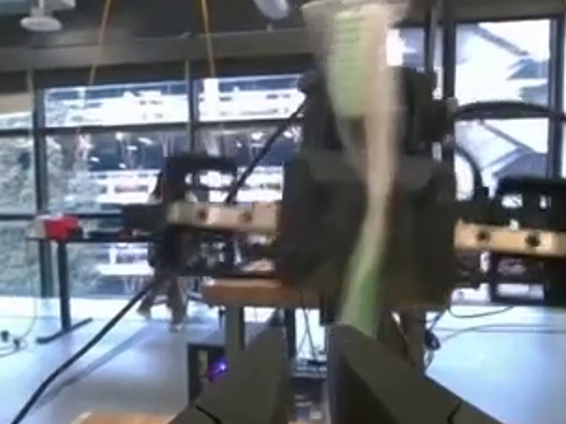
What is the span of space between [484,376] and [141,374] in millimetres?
1929

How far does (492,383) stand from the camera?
10.371 feet

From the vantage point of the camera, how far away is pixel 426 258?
0.245 metres

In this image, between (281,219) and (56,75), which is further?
(56,75)

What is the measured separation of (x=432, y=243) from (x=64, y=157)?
4.983 m

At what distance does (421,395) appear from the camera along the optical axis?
0.252 feet

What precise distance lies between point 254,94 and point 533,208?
4395 millimetres

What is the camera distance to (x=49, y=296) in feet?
15.905

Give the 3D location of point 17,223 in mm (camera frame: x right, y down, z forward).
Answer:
(-2211, 94, 4931)

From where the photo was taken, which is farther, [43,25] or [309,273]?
[43,25]

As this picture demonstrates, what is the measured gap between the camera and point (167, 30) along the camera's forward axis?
4.634m

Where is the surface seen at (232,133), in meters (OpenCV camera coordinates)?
(-0.388, -0.590, 4.619)

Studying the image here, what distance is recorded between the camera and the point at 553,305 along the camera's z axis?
0.264 metres

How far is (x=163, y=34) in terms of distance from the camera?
463.8cm

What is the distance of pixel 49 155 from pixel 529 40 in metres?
3.773

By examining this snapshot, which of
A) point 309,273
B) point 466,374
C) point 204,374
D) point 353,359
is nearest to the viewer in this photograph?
point 353,359

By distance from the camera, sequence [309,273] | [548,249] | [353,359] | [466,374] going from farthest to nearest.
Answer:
1. [466,374]
2. [548,249]
3. [309,273]
4. [353,359]

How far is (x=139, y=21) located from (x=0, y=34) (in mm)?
1189

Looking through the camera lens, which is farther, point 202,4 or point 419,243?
point 202,4

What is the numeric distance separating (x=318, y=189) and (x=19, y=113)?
5.208 m

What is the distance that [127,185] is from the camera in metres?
4.781

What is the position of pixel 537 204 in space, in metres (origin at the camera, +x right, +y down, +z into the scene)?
(0.113, -0.003, 0.274)

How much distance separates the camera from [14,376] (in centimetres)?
348.4
